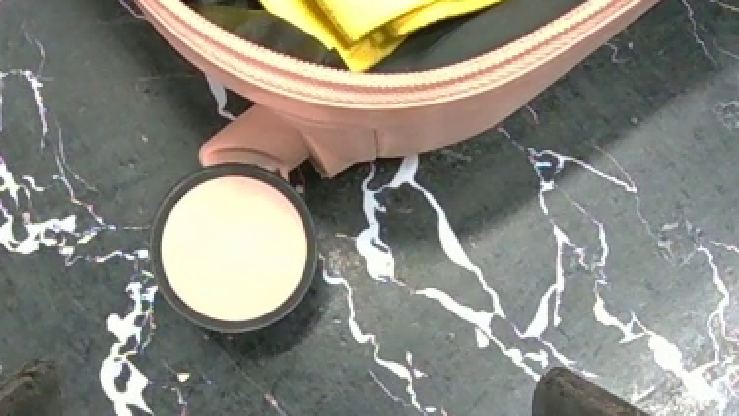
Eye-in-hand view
Edge to edge, the round wheel at <237, 257> spans 2.0 inches.
The distance between the lens and the round wheel at <237, 257> is 10.6 inches.
In camera coordinates, the salmon-pink hard-shell suitcase has a depth of 8.7 inches.
A straight line from the round wheel at <237, 257> to the salmon-pink hard-shell suitcase at <335, 119> would be 2.7 inches long.
